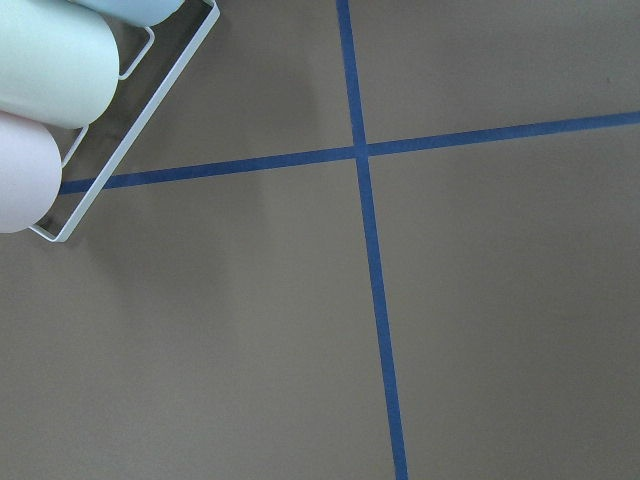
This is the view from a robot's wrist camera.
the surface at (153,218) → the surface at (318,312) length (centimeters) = 15.3
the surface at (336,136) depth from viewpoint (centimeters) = 37.6
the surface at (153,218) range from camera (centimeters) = 37.6
